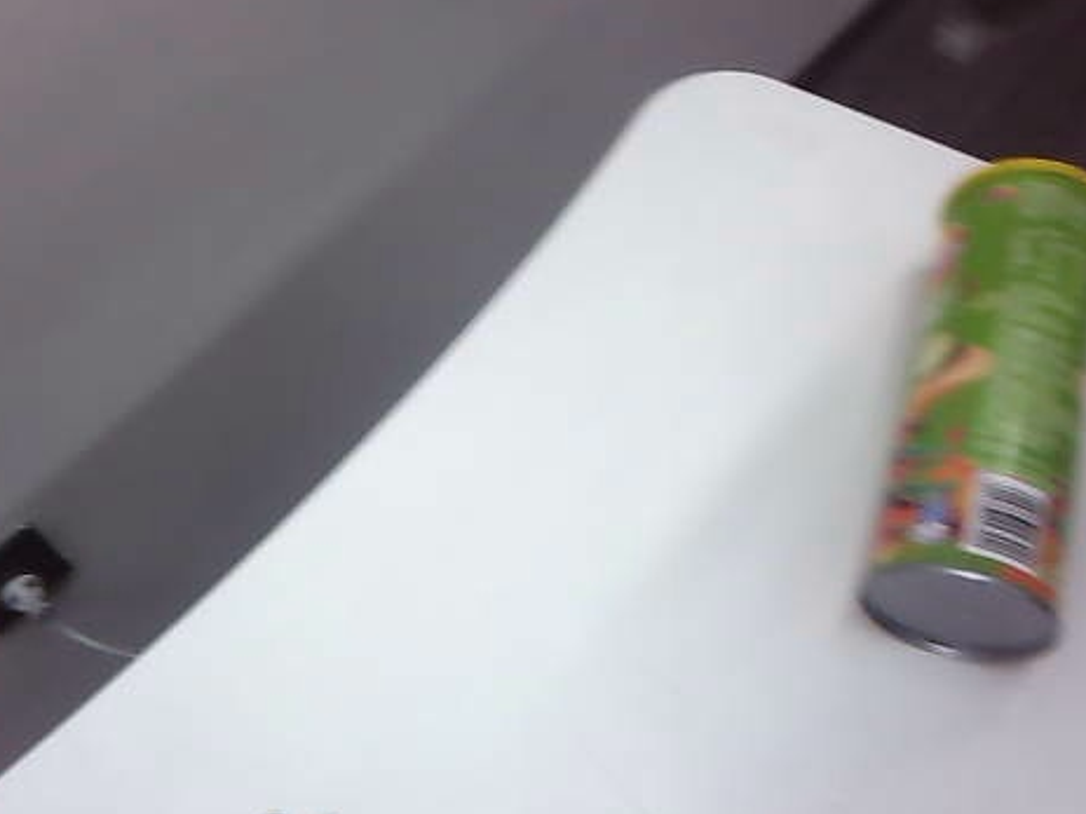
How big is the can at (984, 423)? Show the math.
True size ~ 21.2 cm
Endpoints: (953, 651), (1020, 160)
Size in pixels = sqrt((1020 - 953)**2 + (651 - 160)**2) = 496 px
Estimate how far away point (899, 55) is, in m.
1.614
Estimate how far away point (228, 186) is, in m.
0.843
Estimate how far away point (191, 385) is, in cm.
93.5
